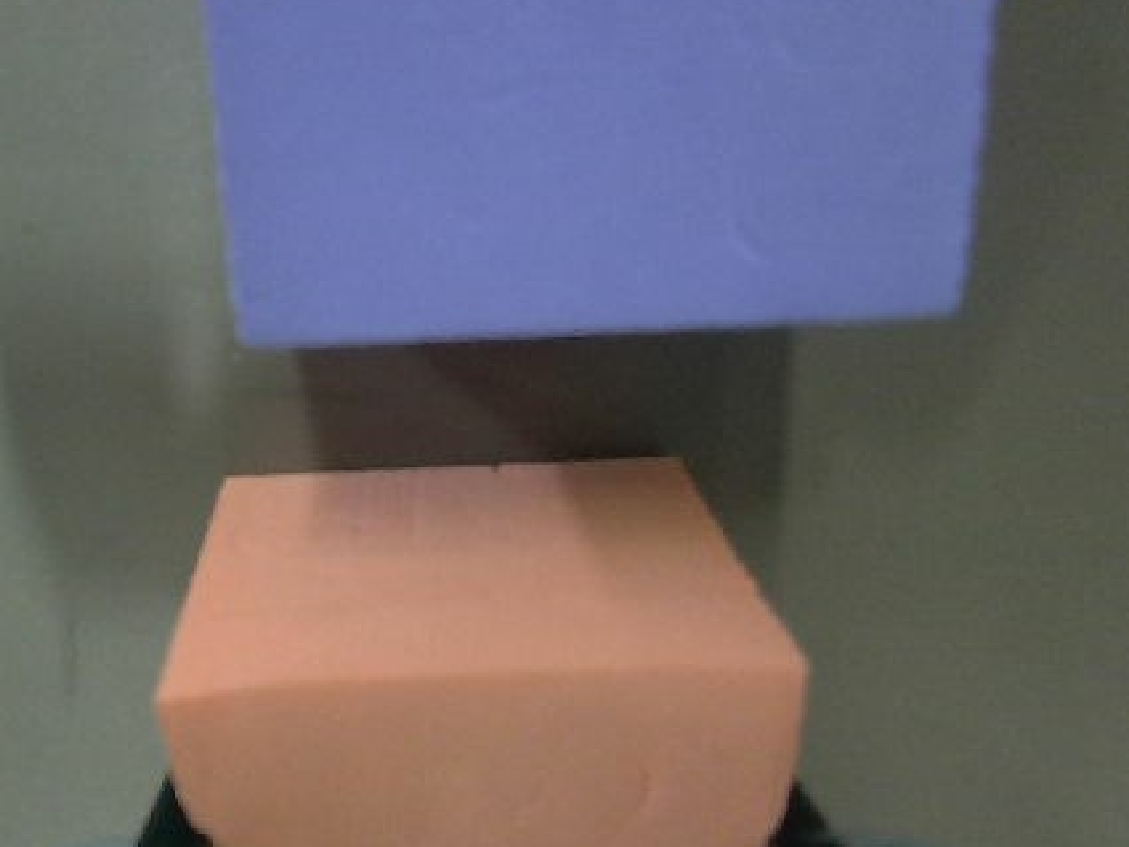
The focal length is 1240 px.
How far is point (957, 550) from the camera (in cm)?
17.6
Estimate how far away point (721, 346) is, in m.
0.17
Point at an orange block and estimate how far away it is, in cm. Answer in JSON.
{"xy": [482, 710], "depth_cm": 11.4}
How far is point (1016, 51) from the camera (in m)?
0.15
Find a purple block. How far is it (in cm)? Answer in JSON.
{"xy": [577, 86], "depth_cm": 9.4}
